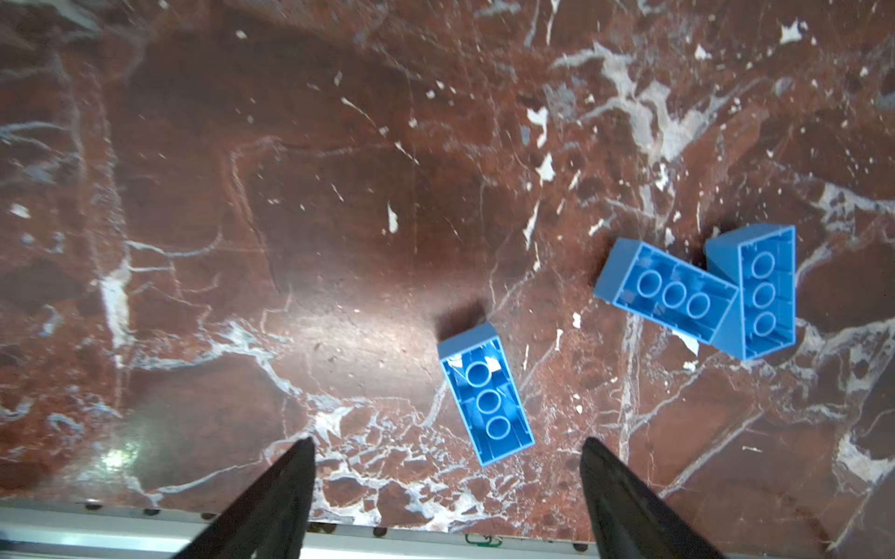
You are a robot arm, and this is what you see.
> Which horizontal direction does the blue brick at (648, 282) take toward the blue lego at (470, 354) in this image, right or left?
left
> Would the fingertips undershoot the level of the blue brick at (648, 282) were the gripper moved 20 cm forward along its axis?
no
